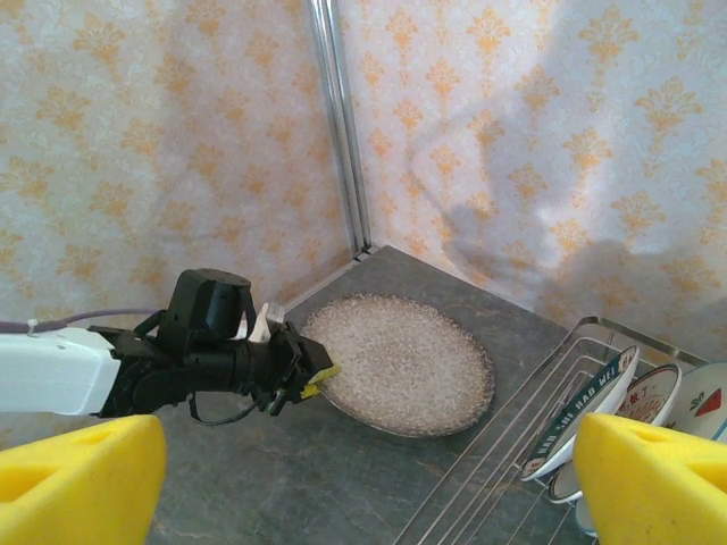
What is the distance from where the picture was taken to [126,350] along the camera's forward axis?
36.6 cm

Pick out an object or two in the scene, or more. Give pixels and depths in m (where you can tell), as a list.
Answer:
- speckled plate [398, 363]: 0.624 m
- rack wires [500, 455]

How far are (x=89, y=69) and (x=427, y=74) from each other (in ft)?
1.435

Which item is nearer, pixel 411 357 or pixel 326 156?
pixel 411 357

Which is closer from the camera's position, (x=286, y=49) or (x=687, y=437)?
(x=687, y=437)

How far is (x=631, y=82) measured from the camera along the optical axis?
0.458 meters

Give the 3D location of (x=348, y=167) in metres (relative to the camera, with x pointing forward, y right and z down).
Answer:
(0.846, -0.038, -0.193)

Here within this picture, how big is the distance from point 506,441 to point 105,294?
0.589 m

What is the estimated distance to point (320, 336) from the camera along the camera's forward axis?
630mm

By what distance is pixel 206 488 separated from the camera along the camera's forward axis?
0.549m

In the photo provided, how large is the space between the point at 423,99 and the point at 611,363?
445 mm

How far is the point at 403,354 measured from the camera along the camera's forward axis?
0.639m

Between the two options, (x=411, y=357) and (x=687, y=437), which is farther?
(x=411, y=357)

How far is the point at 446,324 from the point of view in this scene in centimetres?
67.7

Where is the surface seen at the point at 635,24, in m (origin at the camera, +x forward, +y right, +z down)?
(0.431, 0.262, -0.240)

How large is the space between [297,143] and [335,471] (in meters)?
0.528

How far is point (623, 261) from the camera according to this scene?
22.16 inches

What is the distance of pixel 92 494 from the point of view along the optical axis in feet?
0.232
